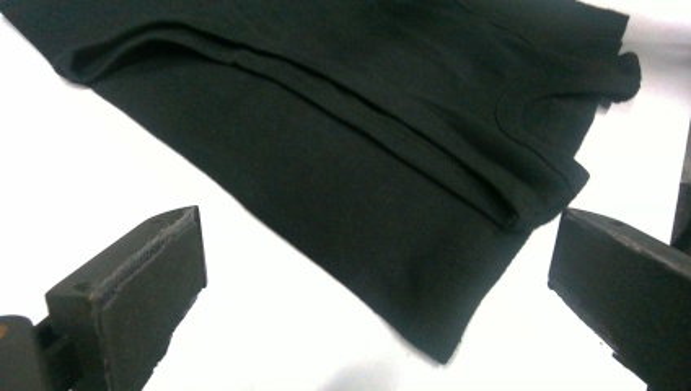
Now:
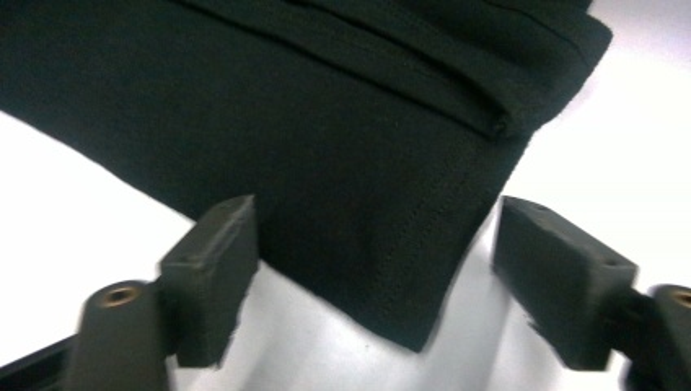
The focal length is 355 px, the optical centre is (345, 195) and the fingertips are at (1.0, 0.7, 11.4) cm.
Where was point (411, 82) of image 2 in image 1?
[452, 180]
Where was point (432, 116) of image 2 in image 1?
[465, 206]
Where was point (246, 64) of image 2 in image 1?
[339, 145]
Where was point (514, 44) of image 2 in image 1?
[525, 169]
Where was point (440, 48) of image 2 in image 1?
[475, 161]
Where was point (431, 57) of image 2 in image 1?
[468, 166]
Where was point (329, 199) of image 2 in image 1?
[390, 248]
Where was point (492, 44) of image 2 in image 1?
[510, 166]
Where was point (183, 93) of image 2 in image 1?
[293, 155]
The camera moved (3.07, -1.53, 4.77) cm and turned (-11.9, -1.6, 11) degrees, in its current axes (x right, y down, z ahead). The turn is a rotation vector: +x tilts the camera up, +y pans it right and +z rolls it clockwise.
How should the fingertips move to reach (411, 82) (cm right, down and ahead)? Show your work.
Same point in image 1: (452, 180)
Lens distortion: small
Without the rotation = (452, 180) rotated by (11.9, 1.6, -11) degrees = (455, 82)
Disparity in x = 455 - 411 = 44 px
Pixels from centre = 455 - 345 = 110 px
Depth = (focal length × move right - pixels from centre × move ahead) / disparity = (355 × 3.07 - 110 × 4.77) / 44 = (1089.85 - 524.7) / 44 = 565.15 / 44 = 12.8 cm
Right of the camera = (x - centre x) × depth / focal length = (411 - 345) × 12.8 / 355 = 2.4 cm
Down from the camera = (y - centre y) × depth / focal length = (82 - 195) × 12.8 / 355 = -4.1 cm
Offset = (right, down, depth) - fingertips = (2.4, -4.1, 12.8) - (1.0, 0.7, 11.4) = (1.4, -4.8, 1.4) cm
Between the fingers? no
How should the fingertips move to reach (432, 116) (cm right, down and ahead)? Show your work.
Same point in image 1: (465, 206)
Lens distortion: small
Without the rotation = (465, 206) rotated by (11.9, 1.6, -11) degrees = (472, 107)
Disparity in x = 472 - 432 = 40 px
Pixels from centre = 472 - 345 = 127 px
Depth = (focal length × move right - pixels from centre × move ahead) / disparity = (355 × 3.07 - 127 × 4.77) / 40 = (1089.85 - 605.79) / 40 = 484.06 / 40 = 12.1 cm
Right of the camera = (x - centre x) × depth / focal length = (432 - 345) × 12.1 / 355 = 3.0 cm
Down from the camera = (y - centre y) × depth / focal length = (116 - 195) × 12.1 / 355 = -2.7 cm
Offset = (right, down, depth) - fingertips = (3.0, -2.7, 12.1) - (1.0, 0.7, 11.4) = (2.0, -3.4, 0.7) cm
Between the fingers? no
